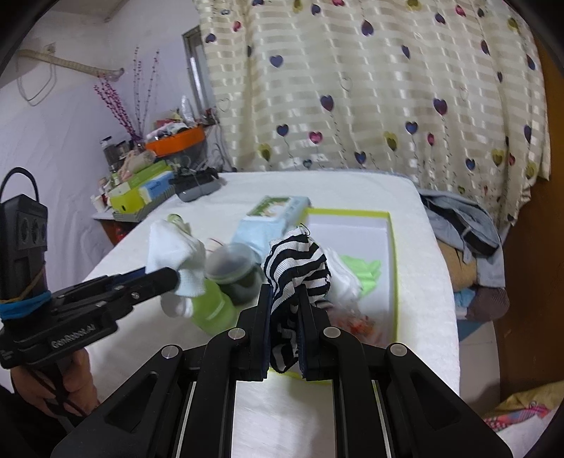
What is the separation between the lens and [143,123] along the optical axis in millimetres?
883

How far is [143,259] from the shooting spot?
420 millimetres

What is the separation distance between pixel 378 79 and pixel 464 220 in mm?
518

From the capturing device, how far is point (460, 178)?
60.5 cm

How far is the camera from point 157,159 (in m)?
0.84

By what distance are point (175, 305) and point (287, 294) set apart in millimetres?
116

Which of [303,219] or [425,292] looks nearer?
[425,292]

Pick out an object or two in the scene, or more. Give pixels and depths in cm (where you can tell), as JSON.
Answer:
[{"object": "green cloth", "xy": [366, 271], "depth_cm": 27.8}, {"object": "green bottle", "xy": [211, 307], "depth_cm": 22.4}, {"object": "white sock", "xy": [343, 277], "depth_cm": 24.5}, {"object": "green-rimmed white box", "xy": [391, 247]}]

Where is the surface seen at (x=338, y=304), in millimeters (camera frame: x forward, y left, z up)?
(218, -62, -73)

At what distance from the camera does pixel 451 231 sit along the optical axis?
1.644ft

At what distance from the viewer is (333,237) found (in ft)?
1.19

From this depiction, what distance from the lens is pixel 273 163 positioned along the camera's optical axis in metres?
0.81

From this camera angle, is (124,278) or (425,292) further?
(425,292)

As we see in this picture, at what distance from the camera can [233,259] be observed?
27.8 centimetres

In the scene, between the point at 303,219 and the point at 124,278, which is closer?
the point at 124,278

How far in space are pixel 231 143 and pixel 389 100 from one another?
1.934 ft

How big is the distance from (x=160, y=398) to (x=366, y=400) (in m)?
0.06

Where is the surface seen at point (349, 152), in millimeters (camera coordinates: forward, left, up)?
(730, -252, 307)
